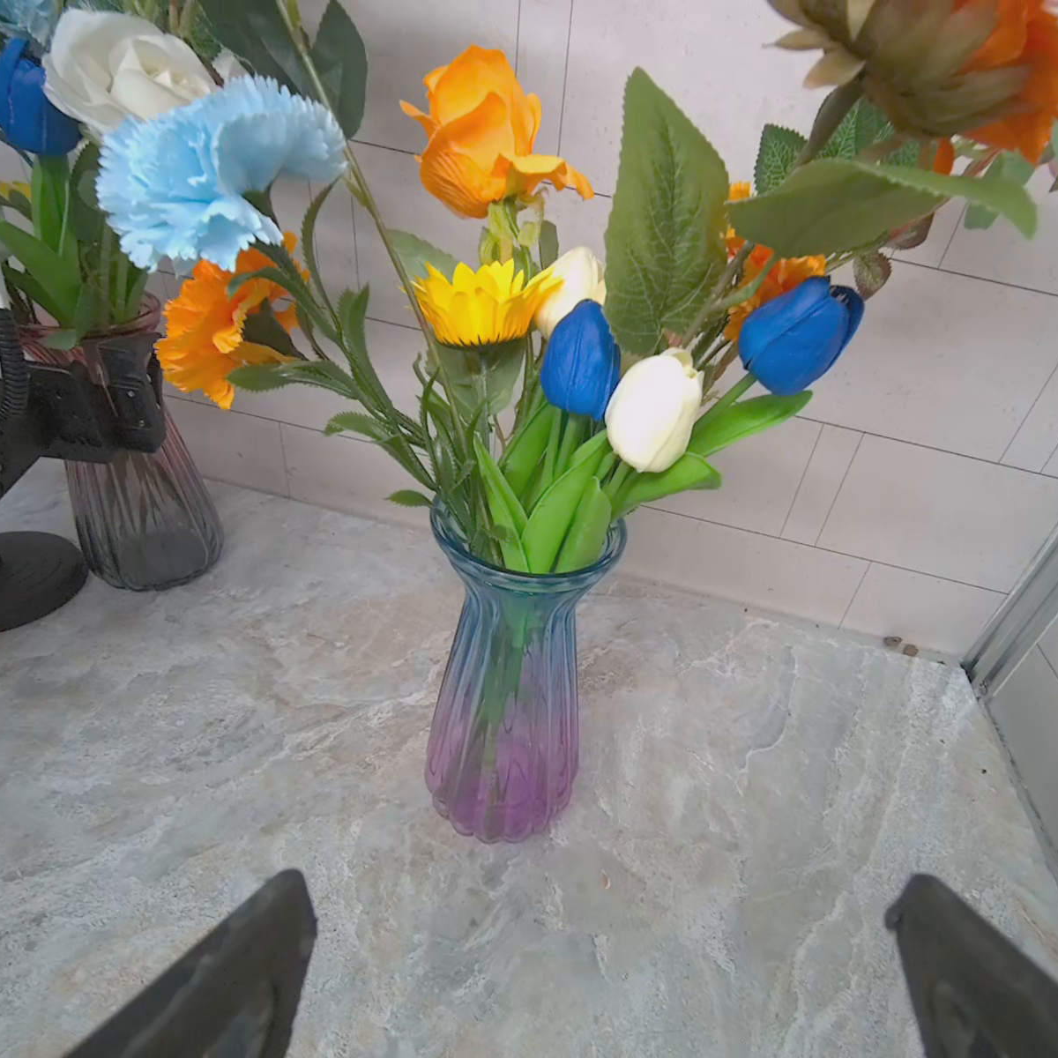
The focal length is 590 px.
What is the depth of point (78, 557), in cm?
52.2
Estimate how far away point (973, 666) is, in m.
0.632
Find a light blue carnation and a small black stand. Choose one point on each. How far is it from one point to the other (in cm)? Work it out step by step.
Light blue carnation: at (182, 163), depth ~ 17.0 cm
Small black stand: at (23, 575), depth ~ 49.3 cm
Difference across the image ~ 38.2 cm
Depth difference = 49.3 - 17.0 = 32.3 cm
Total distance = sqrt(difference across the image**2 + depth difference**2) = sqrt(38.2**2 + 32.3**2) = 50.0 cm
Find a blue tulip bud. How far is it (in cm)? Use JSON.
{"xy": [582, 354], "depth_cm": 23.4}
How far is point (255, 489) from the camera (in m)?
0.659
